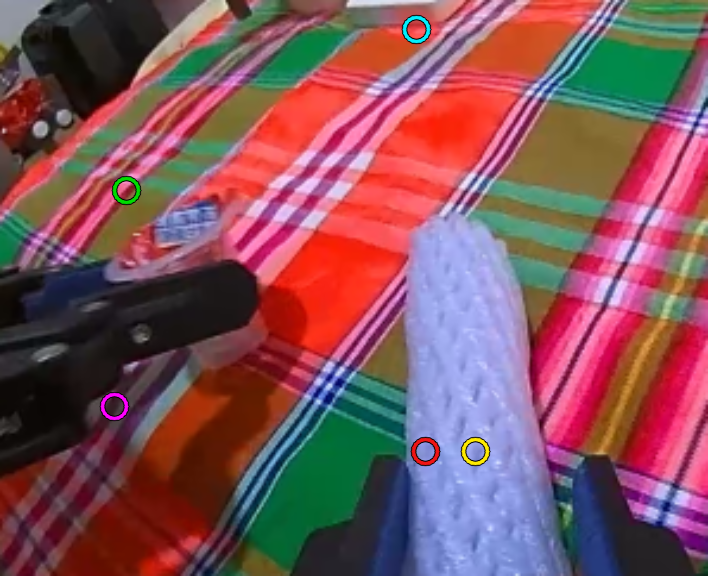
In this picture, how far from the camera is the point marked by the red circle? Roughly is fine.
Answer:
approximately 11 cm
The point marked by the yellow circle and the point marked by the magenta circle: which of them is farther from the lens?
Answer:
the point marked by the magenta circle
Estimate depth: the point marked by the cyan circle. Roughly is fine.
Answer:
approximately 31 cm
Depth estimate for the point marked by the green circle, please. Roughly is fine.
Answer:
approximately 32 cm
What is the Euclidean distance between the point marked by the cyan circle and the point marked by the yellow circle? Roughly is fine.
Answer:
approximately 26 cm
